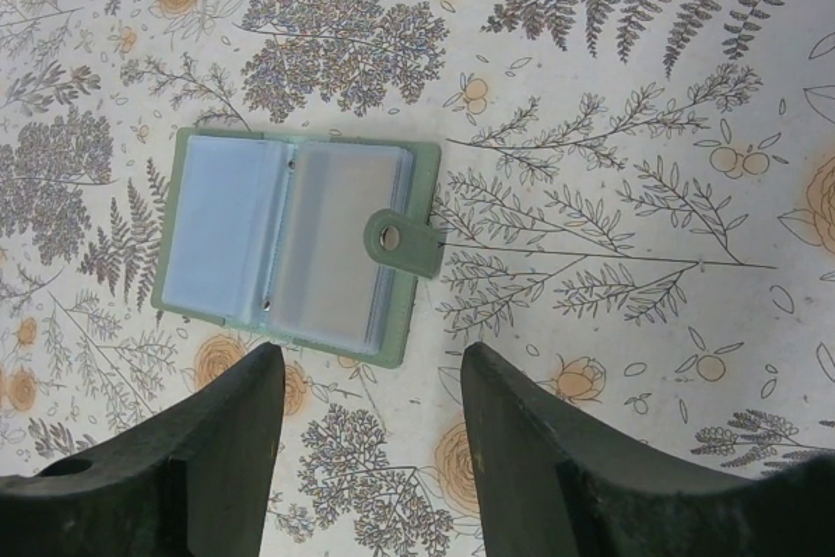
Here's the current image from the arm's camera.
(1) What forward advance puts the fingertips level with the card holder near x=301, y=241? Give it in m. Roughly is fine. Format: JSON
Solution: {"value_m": 0.12}
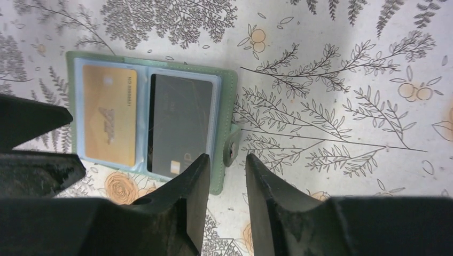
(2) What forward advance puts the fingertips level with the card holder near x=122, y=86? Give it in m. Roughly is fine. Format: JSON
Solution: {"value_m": 0.07}
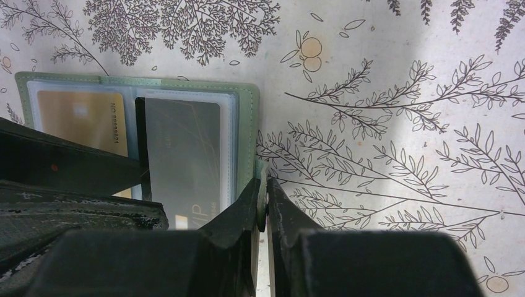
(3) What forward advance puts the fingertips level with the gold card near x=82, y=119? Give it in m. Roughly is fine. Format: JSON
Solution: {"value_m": 0.04}
